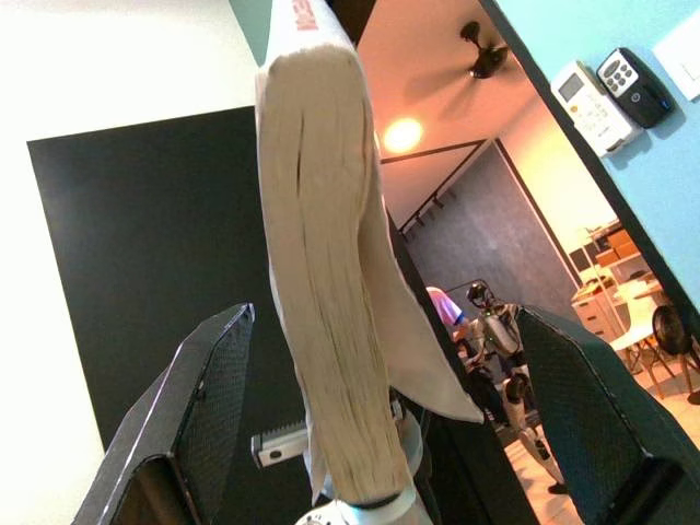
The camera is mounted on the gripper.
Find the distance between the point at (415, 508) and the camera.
~132mm
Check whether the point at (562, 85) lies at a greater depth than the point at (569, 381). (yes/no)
yes
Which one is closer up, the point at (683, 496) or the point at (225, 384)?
the point at (683, 496)
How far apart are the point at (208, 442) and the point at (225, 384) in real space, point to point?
~13mm
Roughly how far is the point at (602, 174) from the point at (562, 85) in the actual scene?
~145mm
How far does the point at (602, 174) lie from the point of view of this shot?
~661mm
